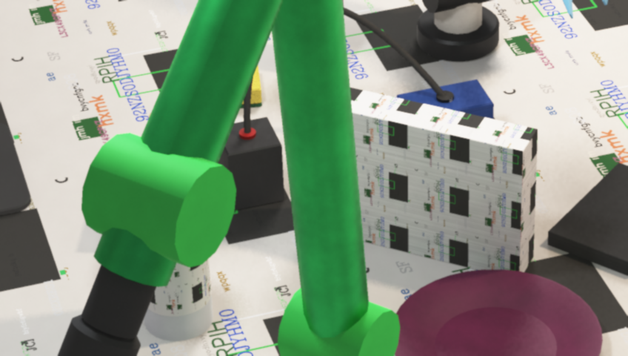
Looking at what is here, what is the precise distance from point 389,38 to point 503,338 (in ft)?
1.628

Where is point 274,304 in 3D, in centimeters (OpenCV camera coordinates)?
(-5.1, 16.2, 280.0)

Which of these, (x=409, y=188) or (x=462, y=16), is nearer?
(x=409, y=188)

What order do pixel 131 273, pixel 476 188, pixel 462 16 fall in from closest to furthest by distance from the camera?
pixel 131 273, pixel 476 188, pixel 462 16

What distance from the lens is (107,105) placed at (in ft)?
10.462

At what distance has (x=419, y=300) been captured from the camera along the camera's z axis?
9.080 ft

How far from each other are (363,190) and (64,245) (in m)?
0.409

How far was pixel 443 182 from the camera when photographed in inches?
109.74

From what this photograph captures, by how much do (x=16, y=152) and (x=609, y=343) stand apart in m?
0.902

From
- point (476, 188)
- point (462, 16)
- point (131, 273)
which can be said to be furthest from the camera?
point (462, 16)

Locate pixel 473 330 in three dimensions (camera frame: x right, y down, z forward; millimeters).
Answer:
(200, 191, 2738)

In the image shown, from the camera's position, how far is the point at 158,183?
75.88 inches

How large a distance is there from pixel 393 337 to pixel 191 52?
602mm

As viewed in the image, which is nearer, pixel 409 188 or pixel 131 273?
pixel 131 273

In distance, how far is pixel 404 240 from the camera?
286.9 cm

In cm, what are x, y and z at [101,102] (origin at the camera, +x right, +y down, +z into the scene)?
(-31.2, -11.0, 319.6)

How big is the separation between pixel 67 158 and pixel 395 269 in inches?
20.90

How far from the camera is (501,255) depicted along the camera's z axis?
2.813m

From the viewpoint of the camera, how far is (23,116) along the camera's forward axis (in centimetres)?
317.3

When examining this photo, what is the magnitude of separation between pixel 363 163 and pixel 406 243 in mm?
128

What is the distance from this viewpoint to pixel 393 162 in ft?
9.198

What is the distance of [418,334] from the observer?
2.725 meters

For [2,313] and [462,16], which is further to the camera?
[462,16]
